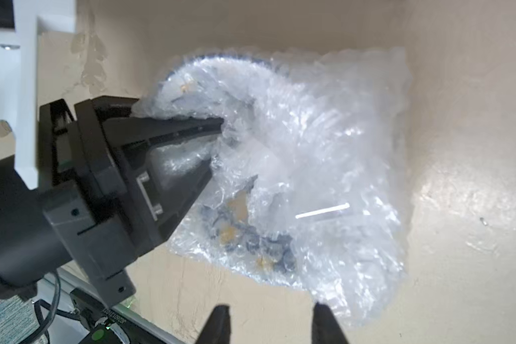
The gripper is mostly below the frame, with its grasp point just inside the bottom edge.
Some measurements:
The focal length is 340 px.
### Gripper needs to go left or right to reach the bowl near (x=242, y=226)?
Left, judging by the image.

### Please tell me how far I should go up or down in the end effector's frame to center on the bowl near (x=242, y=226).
Move the gripper 3.8 centimeters down.

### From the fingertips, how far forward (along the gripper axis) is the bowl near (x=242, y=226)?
About 8.5 centimeters, forward only.

